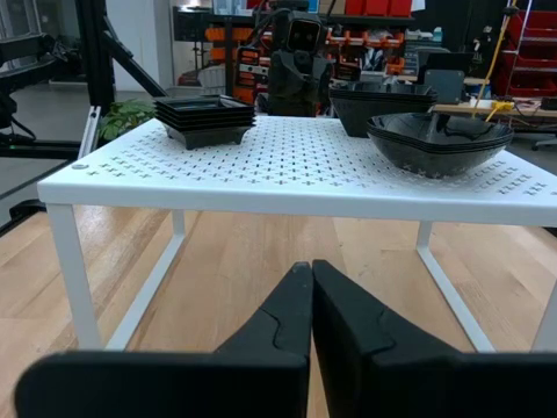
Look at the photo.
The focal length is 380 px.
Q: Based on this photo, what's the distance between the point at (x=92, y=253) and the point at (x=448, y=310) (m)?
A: 0.390 m
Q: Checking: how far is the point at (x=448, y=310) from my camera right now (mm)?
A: 370 mm
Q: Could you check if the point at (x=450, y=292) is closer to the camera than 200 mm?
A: no
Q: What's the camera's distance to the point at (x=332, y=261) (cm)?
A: 43.6 cm
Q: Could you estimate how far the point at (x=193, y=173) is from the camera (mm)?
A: 245 mm
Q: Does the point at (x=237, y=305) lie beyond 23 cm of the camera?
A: yes
